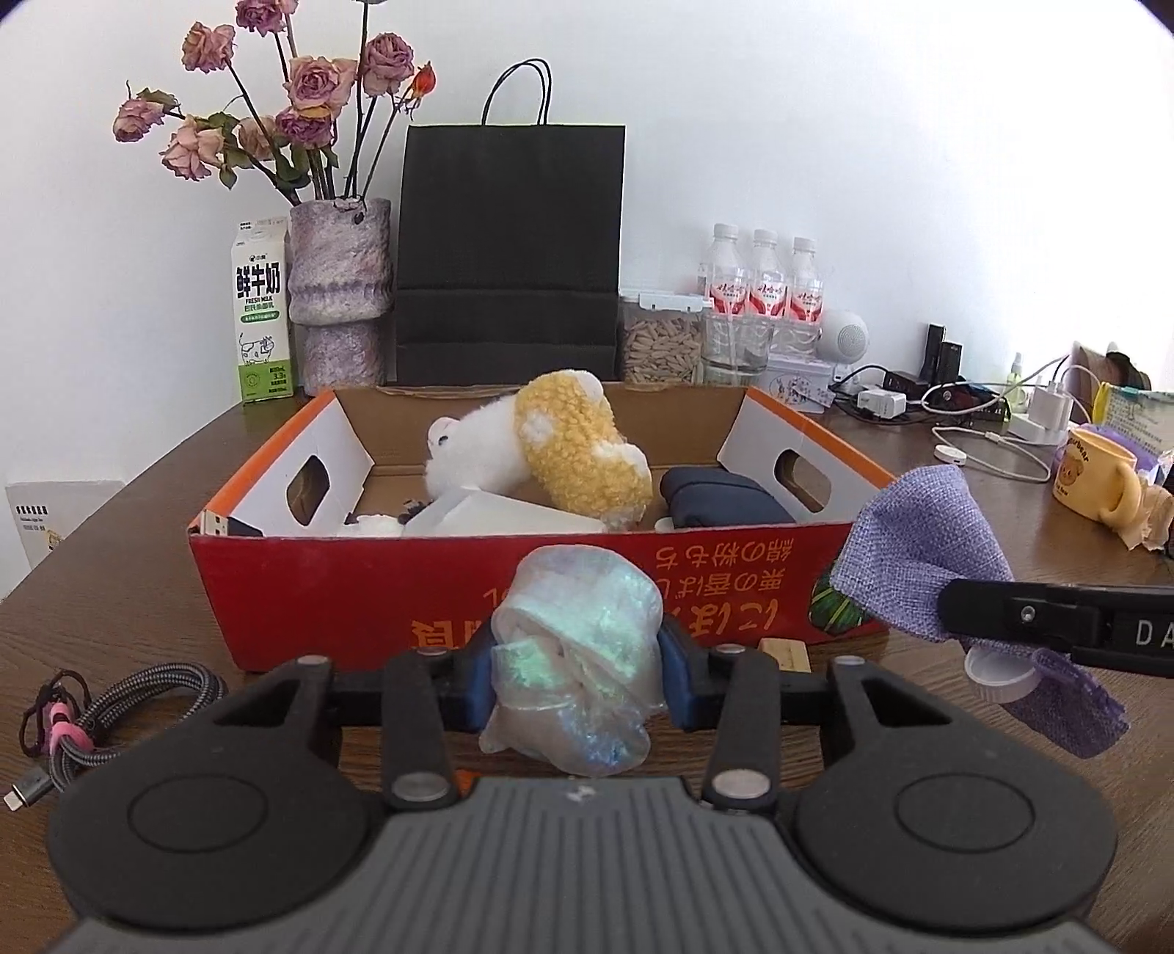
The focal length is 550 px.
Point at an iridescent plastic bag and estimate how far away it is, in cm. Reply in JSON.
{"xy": [577, 654], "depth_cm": 12.0}
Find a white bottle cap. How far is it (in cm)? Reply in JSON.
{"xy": [1000, 677], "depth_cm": 13.0}
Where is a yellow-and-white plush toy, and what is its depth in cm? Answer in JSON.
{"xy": [556, 432], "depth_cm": 30.1}
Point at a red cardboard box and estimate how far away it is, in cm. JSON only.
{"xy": [287, 588], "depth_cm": 18.2}
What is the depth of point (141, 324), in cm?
61.4
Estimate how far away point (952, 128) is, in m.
0.614
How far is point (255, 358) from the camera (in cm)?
58.2
